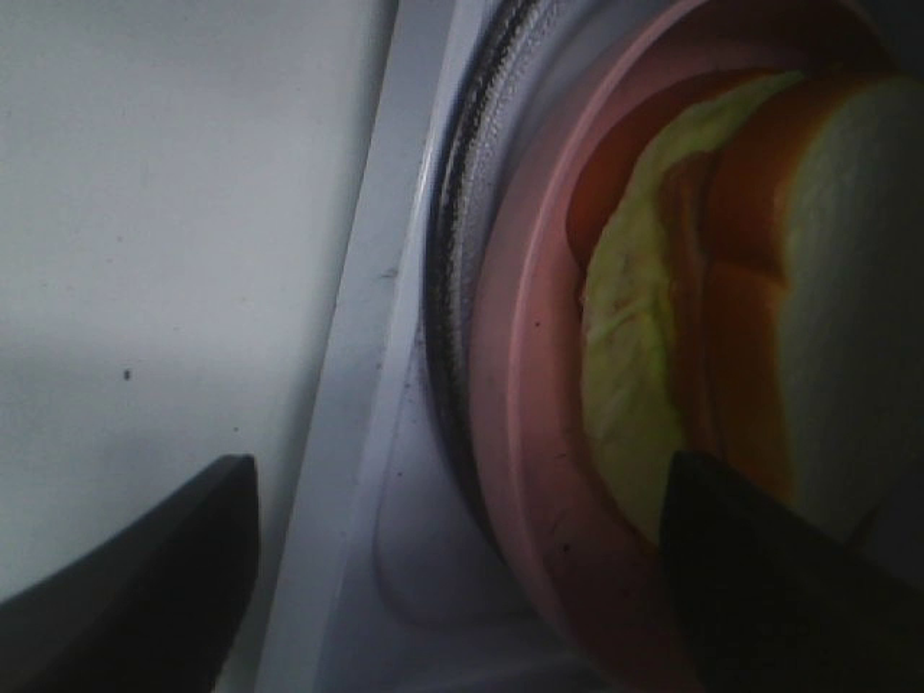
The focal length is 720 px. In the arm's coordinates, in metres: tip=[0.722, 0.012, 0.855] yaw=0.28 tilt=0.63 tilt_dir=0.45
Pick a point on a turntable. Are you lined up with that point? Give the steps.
Turntable: pixel (451, 244)
Going straight down, the gripper lands at: (233, 349)
Gap right in the image ≈ 0.039 m
Gap up in the image ≈ 0.032 m
Image right, in the arm's axes = (cos(yaw), sin(yaw)) = (cos(0.28), sin(0.28)) = (0.961, 0.276)
Image up, in the arm's axes = (-sin(yaw), cos(yaw)) = (-0.276, 0.961)
Move = gap right · image right + gap up · image up = 0.039 · (0.961, 0.276) + 0.032 · (-0.276, 0.961) = (0.029, 0.042) m
New position = tip + move = (0.722, 0.012) + (0.029, 0.042) = (0.751, 0.054) m
Length of the move = √(0.029² + 0.042²) = 0.051 m
Lined up (within 0.02 m)? 0.051 ≥ 0.02, so no
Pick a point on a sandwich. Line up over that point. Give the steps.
Sandwich: pixel (752, 290)
Going straight down, the gripper lands at: (233, 349)
Gap right in the image ≈ 0.106 m
Gap up in the image ≈ 0.019 m
Image right, in the arm's axes = (cos(yaw), sin(yaw)) = (cos(0.28), sin(0.28)) = (0.961, 0.276)
Image up, in the arm's axes = (-sin(yaw), cos(yaw)) = (-0.276, 0.961)
Move = gap right · image right + gap up · image up = 0.106 · (0.961, 0.276) + 0.019 · (-0.276, 0.961) = (0.097, 0.048) m
New position = tip + move = (0.722, 0.012) + (0.097, 0.048) = (0.819, 0.060) m
Length of the move = √(0.097² + 0.048²) = 0.108 m
Lined up before the move (within 0.02 m)? 0.108 ≥ 0.02, so no
